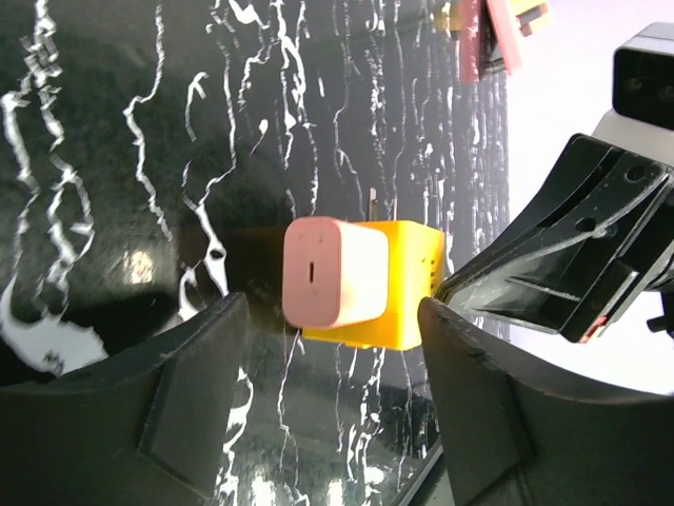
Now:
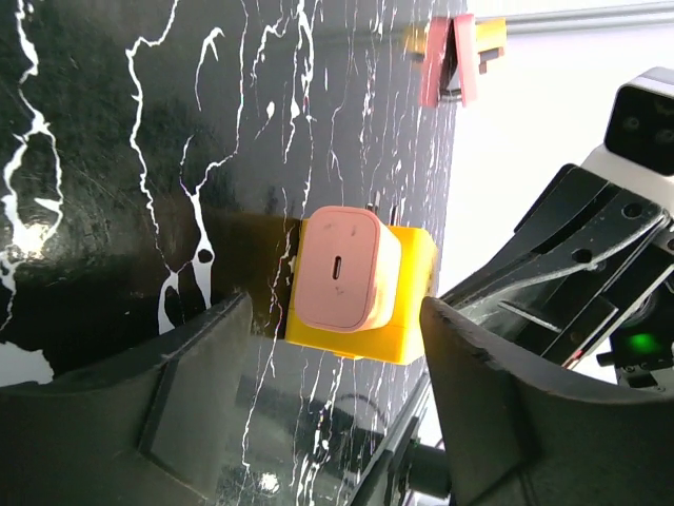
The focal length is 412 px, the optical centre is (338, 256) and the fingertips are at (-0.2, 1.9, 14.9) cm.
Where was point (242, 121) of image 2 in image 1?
[236, 141]
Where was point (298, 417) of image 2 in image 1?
[337, 390]
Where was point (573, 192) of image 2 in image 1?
[578, 162]
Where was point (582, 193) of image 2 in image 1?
[587, 162]
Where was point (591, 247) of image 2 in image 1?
[595, 215]
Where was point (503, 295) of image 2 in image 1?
[509, 271]
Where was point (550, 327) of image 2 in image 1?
[567, 296]
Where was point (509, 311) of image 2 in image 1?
[520, 285]
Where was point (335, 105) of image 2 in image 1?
[336, 108]
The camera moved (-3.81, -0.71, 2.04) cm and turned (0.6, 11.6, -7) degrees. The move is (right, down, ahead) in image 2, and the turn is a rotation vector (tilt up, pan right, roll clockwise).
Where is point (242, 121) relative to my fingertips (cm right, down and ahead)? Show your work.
In image 1: (236, 141)
Lens distortion: small
Without the rotation = (236, 141) rotated by (-0.6, -11.6, 7) degrees = (158, 120)
Parallax in x = 158 - 242 = -84 px
Pixels from centre = 158 - 338 = -180 px
Depth = (focal length × move right - pixels from centre × move ahead) / parallax = (412 × (-3.81) - (-180) × 2.04) / (-84) = (-1569.72 - (-367.2)) / (-84) = -1202.52 / (-84) = 14.3 cm
Right of the camera = (x - centre x) × depth / focal length = (242 - 338) × 14.3 / 412 = -3.3 cm
Down from the camera = (y - centre y) × depth / focal length = (121 - 256) × 14.3 / 412 = -4.7 cm
From the fingertips = (right, down, depth) - fingertips = (-3.3, -4.7, 14.3) - (-0.2, 1.9, 14.9) = (-3.1, -6.6, -0.6) cm
Between the fingers? no
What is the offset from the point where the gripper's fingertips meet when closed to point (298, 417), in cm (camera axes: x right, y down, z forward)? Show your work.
In image 1: (337, 390)
Lens distortion: small
Without the rotation = (337, 390) rotated by (-0.6, -11.6, 7) degrees = (235, 392)
Parallax in x = 235 - 298 = -63 px
Pixels from centre = 235 - 338 = -103 px
Depth = (focal length × move right - pixels from centre × move ahead) / parallax = (412 × (-3.81) - (-103) × 2.04) / (-63) = (-1569.72 - (-210.12)) / (-63) = -1359.6 / (-63) = 21.6 cm
Right of the camera = (x - centre x) × depth / focal length = (298 - 338) × 21.6 / 412 = -2.1 cm
Down from the camera = (y - centre y) × depth / focal length = (417 - 256) × 21.6 / 412 = 8.4 cm
From the fingertips = (right, down, depth) - fingertips = (-2.1, 8.4, 21.6) - (-0.2, 1.9, 14.9) = (-1.9, 6.5, 6.7) cm
Between the fingers? no
